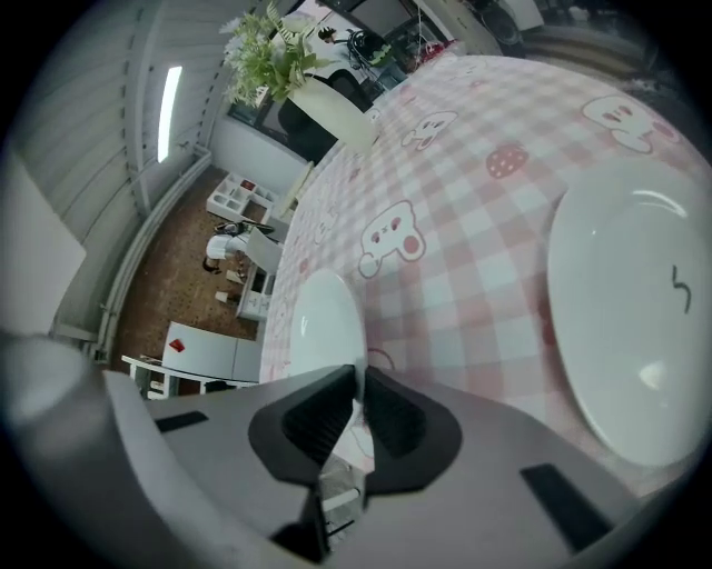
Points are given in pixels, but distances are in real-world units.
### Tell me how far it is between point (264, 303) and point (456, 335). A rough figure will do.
approx 2.6 meters

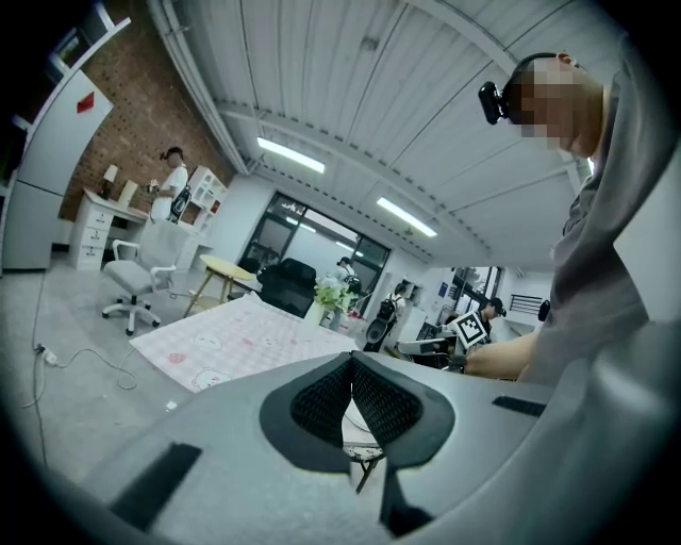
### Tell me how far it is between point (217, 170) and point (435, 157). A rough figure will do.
approx 4.1 meters

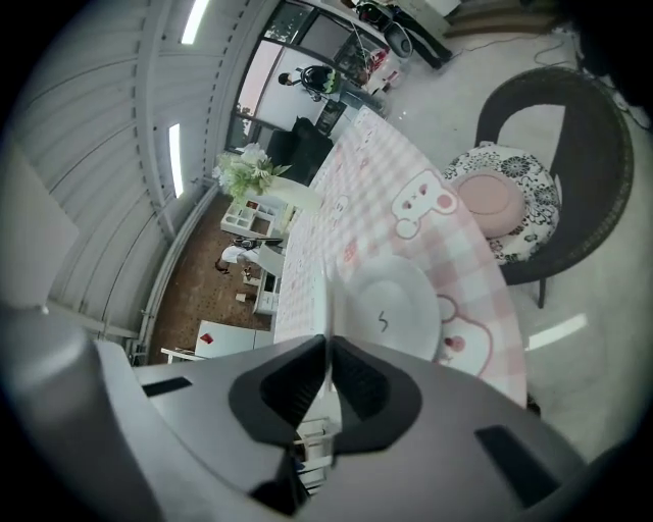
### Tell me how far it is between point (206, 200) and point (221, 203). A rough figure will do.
approx 0.5 meters

